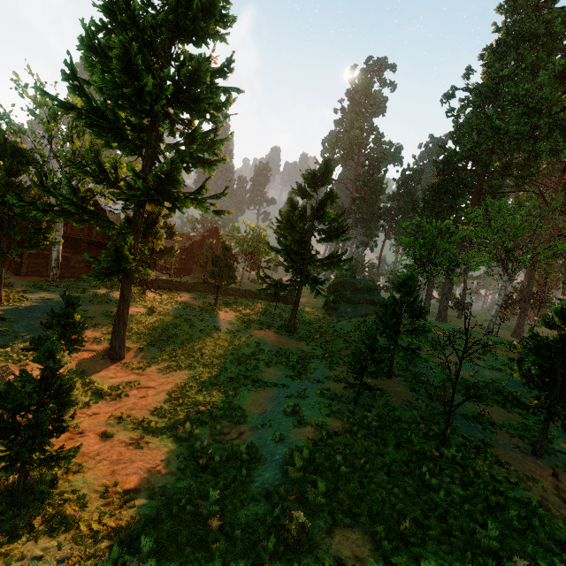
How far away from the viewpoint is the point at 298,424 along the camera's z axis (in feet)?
36.4

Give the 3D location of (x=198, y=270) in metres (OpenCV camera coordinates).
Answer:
(-11.15, -1.69, 37.38)

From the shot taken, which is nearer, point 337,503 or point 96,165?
point 337,503

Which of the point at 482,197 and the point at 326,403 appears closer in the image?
the point at 326,403

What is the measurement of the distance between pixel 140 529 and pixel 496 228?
4281cm

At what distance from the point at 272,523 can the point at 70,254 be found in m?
27.1

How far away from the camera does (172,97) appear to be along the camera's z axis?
491 inches

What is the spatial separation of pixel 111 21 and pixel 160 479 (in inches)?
640

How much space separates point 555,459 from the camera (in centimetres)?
1102

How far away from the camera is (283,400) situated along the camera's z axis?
13414mm

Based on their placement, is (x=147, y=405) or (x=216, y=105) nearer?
(x=147, y=405)

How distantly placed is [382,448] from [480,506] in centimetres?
294

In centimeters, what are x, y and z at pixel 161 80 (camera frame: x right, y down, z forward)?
(-556, -924, 1294)

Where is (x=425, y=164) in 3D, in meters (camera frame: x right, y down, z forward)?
(38.07, -31.47, 75.44)

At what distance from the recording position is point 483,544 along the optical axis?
660cm

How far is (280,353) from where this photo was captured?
20.0 meters

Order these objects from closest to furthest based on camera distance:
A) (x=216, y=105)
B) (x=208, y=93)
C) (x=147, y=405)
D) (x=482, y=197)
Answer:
1. (x=147, y=405)
2. (x=216, y=105)
3. (x=208, y=93)
4. (x=482, y=197)

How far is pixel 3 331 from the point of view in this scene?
13.4 m

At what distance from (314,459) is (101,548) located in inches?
229

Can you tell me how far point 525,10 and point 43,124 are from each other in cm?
4908

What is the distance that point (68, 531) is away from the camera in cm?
596

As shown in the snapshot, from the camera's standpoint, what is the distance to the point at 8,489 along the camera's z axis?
6602mm

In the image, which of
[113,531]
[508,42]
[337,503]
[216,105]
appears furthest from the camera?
[508,42]
